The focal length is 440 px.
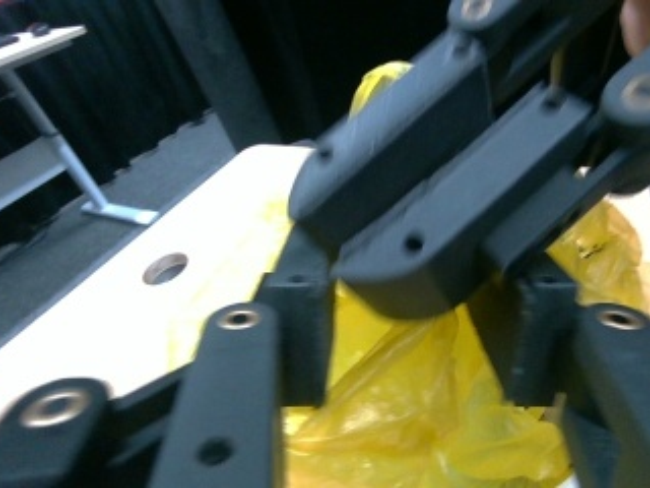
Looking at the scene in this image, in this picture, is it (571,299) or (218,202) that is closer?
(571,299)

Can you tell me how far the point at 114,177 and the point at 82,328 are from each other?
6.812 feet

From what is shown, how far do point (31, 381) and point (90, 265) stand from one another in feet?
4.962

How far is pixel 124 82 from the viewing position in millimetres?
2255

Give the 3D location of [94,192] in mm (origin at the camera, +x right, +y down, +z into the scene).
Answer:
(-991, -225, 1996)

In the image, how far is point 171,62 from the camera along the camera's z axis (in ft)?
8.011

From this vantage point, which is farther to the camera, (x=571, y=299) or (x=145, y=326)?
(x=145, y=326)

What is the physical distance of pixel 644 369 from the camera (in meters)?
0.058

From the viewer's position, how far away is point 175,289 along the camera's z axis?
43.7 cm

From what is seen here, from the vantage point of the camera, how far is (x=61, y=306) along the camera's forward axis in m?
0.468

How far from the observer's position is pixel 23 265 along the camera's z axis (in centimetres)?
188.7

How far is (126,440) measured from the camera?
0.072 meters

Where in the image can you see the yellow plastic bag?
(415, 407)

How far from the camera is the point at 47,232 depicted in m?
2.055

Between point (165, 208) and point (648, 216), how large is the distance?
1.853 metres

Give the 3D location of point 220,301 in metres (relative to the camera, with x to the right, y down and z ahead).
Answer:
(-0.093, 0.052, 0.408)

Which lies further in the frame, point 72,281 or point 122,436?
point 72,281

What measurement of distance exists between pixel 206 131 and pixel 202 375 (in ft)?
8.624
